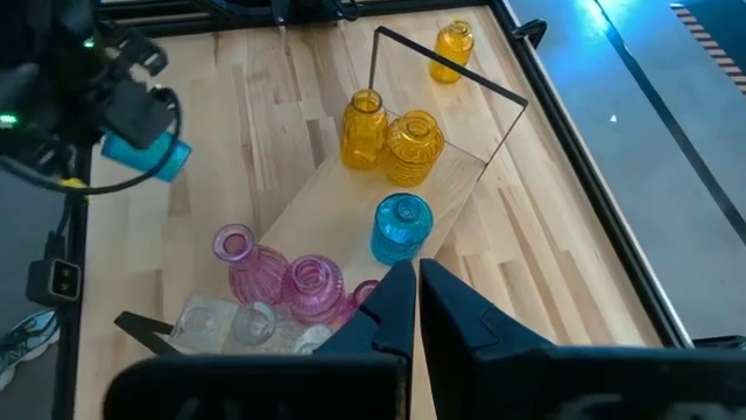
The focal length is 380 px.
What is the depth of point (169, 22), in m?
0.657
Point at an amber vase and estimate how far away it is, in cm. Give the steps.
Pixel: (413, 149)
Edge pixels: (388, 135), (433, 161)
Span in the image = √((433 - 388)² + (161 - 135)²) = 52 px
Actual span ≈ 6.4 cm
Distance from the camera = focal length × actual span / span in the image = 380 × 6.4 / 52 = 46.8 cm
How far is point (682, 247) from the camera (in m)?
1.542
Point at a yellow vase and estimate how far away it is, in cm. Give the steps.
Pixel: (364, 121)
Edge pixels: (343, 127), (386, 131)
Span in the image = √((386 - 343)² + (131 - 127)²) = 43 px
Actual span ≈ 5.4 cm
Distance from the camera = focal length × actual span / span in the image = 380 × 5.4 / 43 = 47.7 cm
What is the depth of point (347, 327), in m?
0.066
